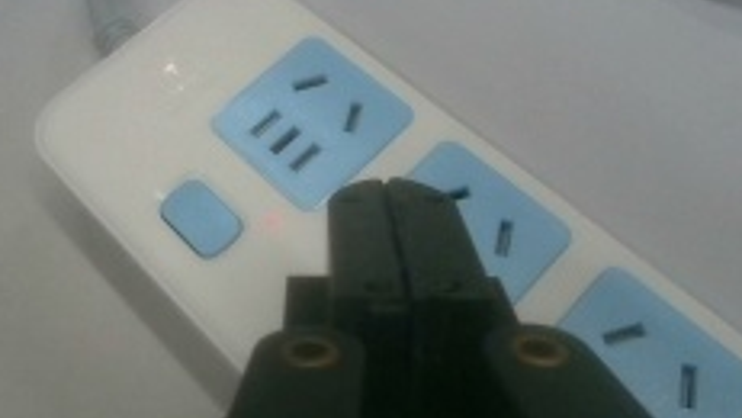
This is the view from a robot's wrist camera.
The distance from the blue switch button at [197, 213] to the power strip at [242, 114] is 2.6 cm.
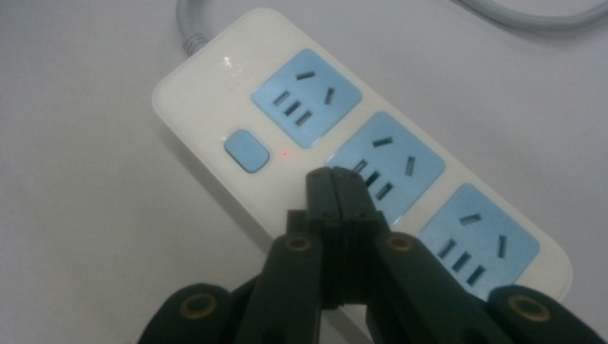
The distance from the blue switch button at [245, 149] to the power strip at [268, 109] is 1.9 cm.
